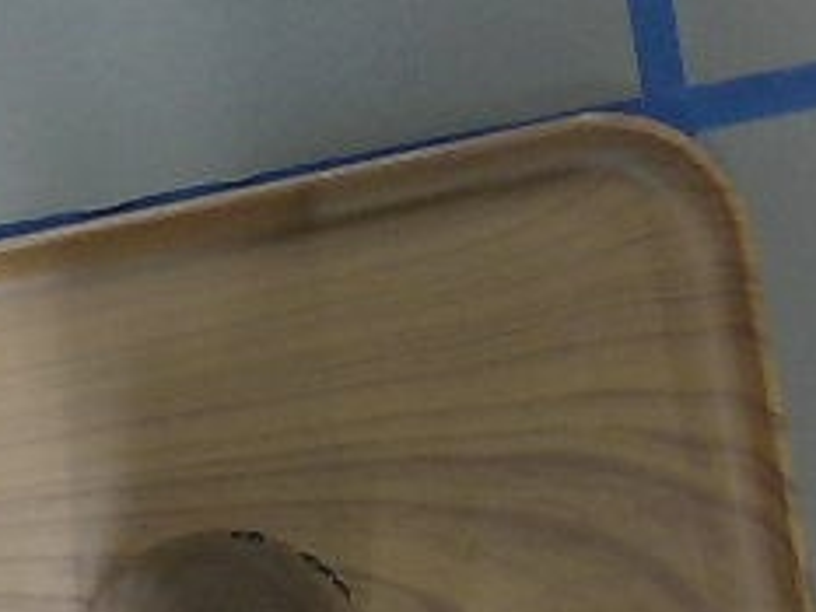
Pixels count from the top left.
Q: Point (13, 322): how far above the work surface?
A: approximately 0.000 metres
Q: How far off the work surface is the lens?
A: approximately 0.374 metres
